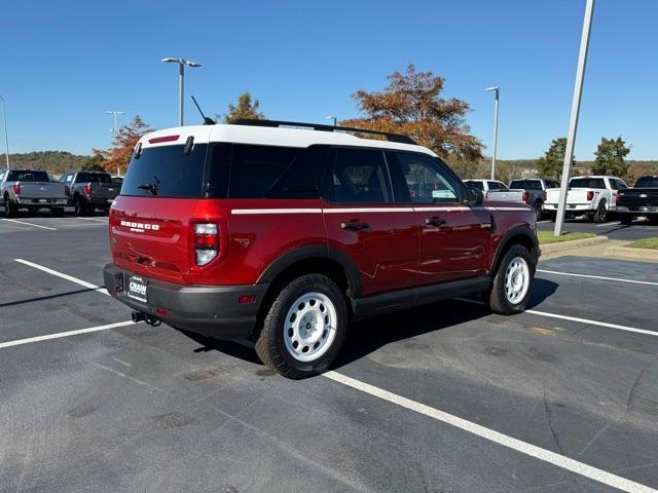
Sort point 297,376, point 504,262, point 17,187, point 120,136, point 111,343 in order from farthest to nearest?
point 120,136 → point 17,187 → point 504,262 → point 111,343 → point 297,376

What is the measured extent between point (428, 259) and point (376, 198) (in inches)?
32.8

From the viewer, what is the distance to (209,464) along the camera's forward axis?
3.06 meters

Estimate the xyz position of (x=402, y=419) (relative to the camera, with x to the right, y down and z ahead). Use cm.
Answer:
(48, 114, 365)

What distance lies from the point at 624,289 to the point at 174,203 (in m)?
7.05

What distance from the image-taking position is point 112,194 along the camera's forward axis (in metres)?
23.4

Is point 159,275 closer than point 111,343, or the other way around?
point 159,275

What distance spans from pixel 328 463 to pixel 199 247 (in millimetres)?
1681

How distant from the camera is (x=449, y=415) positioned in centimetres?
372

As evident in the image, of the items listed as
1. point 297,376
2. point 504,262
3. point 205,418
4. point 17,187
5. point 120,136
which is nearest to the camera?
point 205,418

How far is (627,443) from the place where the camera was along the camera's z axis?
11.1 ft

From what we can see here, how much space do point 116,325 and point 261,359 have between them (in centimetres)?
219

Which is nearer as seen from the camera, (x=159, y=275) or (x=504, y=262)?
(x=159, y=275)

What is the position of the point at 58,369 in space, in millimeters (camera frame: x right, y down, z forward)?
(-2212, 1003, 4520)

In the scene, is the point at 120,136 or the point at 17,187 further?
the point at 120,136

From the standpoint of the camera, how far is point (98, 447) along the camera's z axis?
3.24 m

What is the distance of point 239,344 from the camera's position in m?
5.16

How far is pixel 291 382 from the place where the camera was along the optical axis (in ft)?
14.1

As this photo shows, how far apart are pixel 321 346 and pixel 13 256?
27.9 feet

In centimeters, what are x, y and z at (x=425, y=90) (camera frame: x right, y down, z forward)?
(473, -767, 2725)

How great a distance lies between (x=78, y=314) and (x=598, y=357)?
5.39 m

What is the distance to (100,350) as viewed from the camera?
498cm

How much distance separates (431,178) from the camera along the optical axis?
18.0 ft
